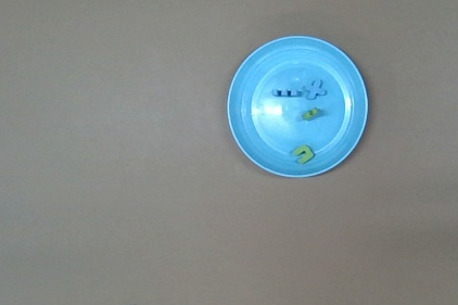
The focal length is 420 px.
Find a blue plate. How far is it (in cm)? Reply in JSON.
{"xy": [299, 94], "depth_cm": 61.5}
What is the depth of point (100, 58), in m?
0.64
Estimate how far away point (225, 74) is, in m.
0.63
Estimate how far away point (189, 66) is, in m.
0.63
